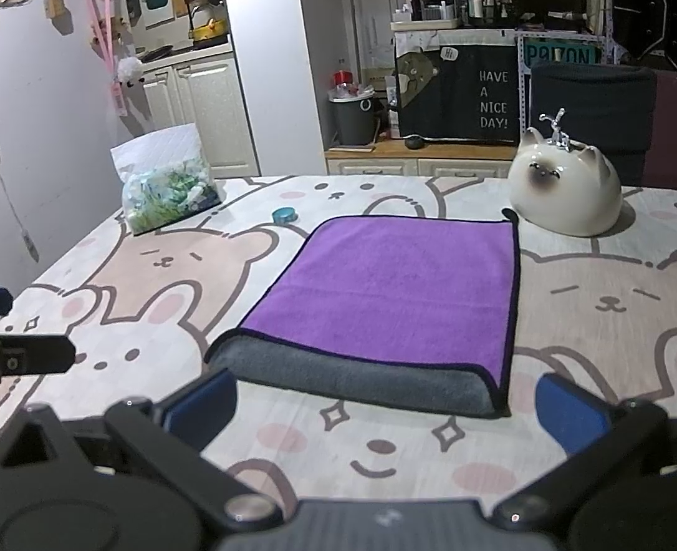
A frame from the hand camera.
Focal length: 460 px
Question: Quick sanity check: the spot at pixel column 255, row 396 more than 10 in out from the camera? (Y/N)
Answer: Y

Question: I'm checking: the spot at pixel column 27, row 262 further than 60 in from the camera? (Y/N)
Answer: N

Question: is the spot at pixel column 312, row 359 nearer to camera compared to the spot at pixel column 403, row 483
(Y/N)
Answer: N

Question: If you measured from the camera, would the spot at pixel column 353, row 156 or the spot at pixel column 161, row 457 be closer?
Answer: spot at pixel column 161, row 457

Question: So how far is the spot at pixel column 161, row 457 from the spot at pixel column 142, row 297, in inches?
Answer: 23.8

